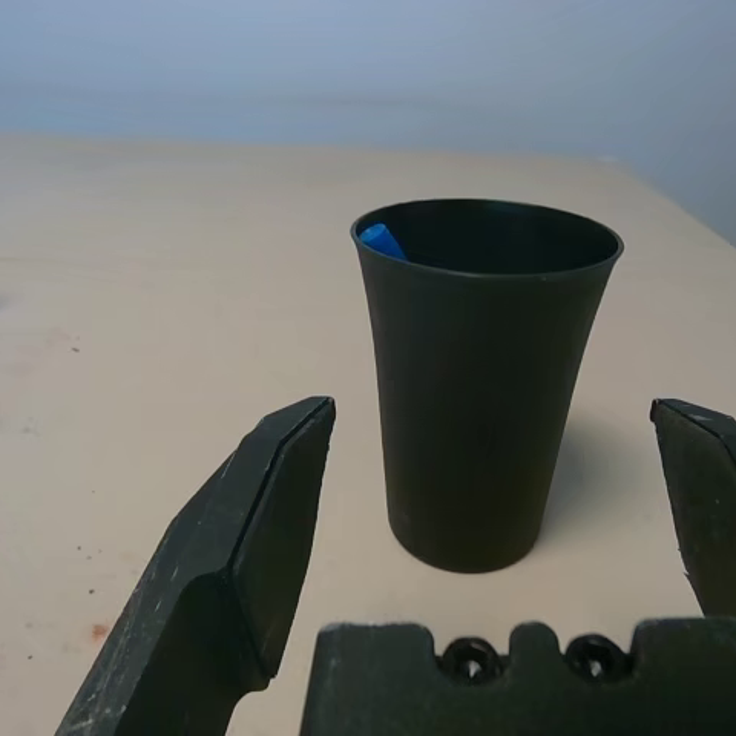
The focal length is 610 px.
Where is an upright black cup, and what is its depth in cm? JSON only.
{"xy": [473, 399], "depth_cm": 17.2}
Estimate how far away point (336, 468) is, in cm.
25.3
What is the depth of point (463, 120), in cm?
125.5
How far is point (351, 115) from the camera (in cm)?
122.2
